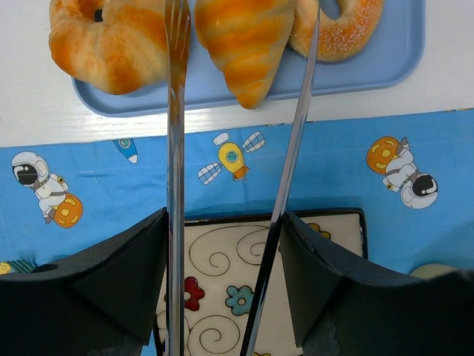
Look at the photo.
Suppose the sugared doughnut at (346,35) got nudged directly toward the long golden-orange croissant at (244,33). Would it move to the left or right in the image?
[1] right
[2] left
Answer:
2
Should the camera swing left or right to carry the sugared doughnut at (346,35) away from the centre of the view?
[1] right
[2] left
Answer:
2
